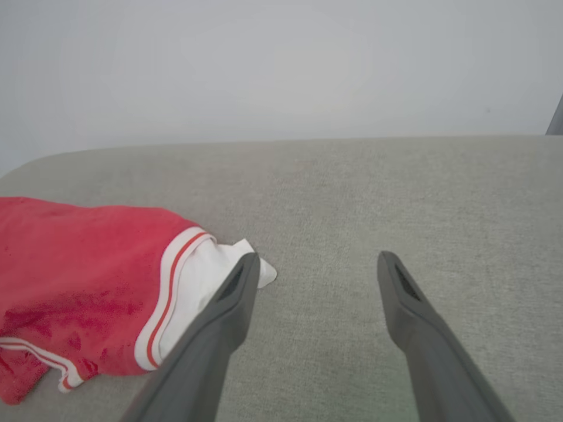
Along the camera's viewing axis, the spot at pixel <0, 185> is 21.5 inches out.
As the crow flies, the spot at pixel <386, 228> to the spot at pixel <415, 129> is 12.8 inches.
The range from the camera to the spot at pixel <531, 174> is 10.5 inches.
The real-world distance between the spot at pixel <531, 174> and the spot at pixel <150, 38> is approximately 22.8 inches.
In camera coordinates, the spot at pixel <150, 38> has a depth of 19.7 inches.
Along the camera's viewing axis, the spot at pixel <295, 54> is 18.1 inches out.
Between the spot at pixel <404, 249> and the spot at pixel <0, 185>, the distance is 26.6 inches.
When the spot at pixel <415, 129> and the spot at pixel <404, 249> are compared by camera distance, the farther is the spot at pixel <415, 129>.
